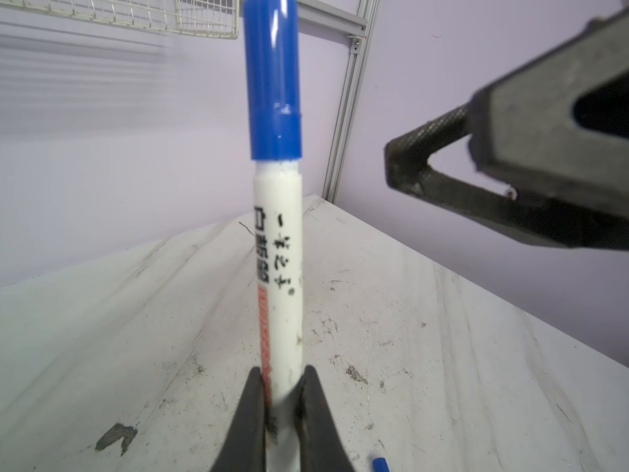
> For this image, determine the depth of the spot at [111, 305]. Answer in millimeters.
333 millimeters
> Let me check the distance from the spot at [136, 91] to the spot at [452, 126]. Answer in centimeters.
42.2 centimeters
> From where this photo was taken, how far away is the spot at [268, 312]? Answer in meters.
0.078 meters
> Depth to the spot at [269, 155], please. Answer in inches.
2.6 inches
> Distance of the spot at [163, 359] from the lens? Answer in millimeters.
294 millimeters
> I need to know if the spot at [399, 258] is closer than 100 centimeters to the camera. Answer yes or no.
yes
